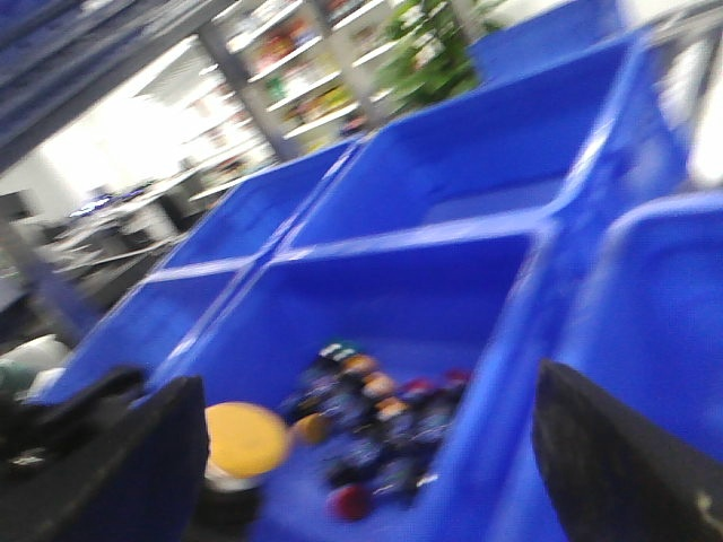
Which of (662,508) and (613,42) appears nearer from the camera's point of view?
(662,508)

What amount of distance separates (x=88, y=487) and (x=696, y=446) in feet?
1.405

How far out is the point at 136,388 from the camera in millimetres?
303

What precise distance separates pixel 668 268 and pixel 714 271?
2.7 centimetres

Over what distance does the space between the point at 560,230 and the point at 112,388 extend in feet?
1.091

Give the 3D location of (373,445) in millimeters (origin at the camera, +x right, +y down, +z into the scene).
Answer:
(16, 188, 561)

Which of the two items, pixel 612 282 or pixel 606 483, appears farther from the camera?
pixel 612 282

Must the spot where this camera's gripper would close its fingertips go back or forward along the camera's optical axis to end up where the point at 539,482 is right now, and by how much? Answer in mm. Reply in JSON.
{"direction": "forward", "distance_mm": 158}

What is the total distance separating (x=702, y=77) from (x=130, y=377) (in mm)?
865

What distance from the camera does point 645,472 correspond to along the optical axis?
0.075m

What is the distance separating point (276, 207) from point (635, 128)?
819mm

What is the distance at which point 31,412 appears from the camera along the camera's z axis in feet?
0.787

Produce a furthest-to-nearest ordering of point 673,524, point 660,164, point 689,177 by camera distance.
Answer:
point 689,177, point 660,164, point 673,524

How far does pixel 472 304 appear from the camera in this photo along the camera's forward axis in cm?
55.3

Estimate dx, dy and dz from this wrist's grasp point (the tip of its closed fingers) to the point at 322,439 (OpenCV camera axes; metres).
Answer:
(-0.044, 0.181, 0.538)

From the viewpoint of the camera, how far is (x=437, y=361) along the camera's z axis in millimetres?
636

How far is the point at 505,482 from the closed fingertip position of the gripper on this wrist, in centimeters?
25.2

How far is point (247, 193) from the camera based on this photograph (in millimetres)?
1228

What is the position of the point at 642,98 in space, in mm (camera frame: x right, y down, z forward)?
(277, -155, 546)

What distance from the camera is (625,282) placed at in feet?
1.172

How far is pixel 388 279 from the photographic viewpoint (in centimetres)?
60.3

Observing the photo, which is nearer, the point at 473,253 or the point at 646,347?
the point at 646,347

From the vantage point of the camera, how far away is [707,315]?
40.3 centimetres

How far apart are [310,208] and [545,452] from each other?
747 mm

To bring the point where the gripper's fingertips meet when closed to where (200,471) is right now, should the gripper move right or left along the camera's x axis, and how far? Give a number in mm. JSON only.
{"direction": "left", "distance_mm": 34}

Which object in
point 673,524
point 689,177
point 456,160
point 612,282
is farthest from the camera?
point 456,160

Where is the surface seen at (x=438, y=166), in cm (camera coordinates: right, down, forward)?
(13.1, -14.7, 89.5)
